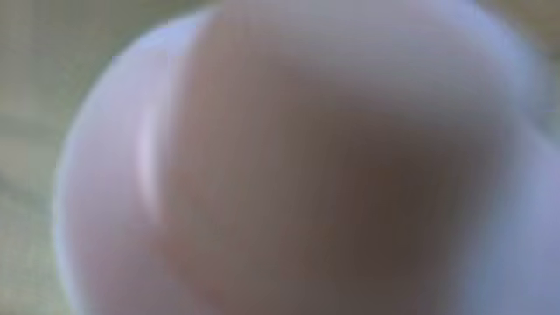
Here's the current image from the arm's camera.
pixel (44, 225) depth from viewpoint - 22 cm
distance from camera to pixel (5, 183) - 20 cm
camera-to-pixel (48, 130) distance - 19 cm
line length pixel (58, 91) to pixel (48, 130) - 3 cm
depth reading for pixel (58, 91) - 18 cm
